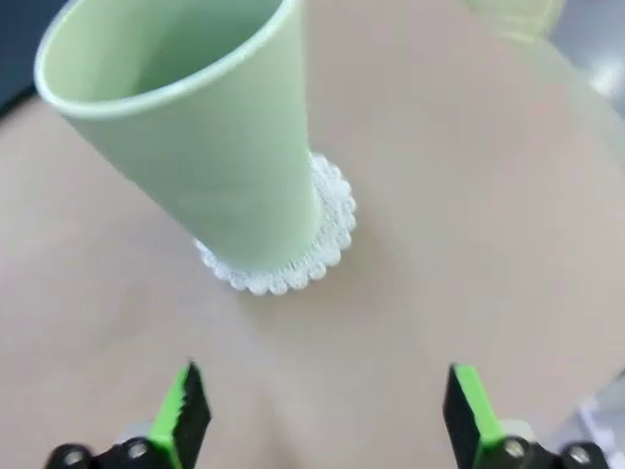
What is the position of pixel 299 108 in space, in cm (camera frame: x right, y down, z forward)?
(-0.4, -4.3, 14.6)

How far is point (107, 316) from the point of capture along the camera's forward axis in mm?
247

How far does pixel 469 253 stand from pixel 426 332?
5.1 centimetres

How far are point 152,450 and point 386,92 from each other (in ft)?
0.854

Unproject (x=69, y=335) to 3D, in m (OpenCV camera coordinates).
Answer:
(-0.154, 0.062, 0.245)

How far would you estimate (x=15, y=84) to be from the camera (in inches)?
13.76

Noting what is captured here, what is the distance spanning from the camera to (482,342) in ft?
0.707

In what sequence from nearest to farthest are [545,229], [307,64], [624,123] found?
[545,229] → [307,64] → [624,123]

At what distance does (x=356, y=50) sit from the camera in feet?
1.004

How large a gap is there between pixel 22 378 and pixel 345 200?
0.242m

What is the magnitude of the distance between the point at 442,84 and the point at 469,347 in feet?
0.581

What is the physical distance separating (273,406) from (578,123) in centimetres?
26.9

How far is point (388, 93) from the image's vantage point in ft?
0.937

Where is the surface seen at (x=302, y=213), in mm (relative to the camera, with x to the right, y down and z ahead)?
(-5, -10, 204)

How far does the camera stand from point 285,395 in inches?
8.59

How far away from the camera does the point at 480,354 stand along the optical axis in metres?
0.213

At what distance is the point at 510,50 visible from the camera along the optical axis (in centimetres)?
29.4

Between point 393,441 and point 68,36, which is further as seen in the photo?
point 393,441

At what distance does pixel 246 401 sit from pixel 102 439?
94 millimetres

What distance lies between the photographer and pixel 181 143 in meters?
0.117

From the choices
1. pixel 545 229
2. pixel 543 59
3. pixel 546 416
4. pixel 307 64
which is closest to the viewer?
pixel 546 416

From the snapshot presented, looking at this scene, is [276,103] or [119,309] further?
[119,309]

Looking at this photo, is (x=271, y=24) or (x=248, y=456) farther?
(x=248, y=456)
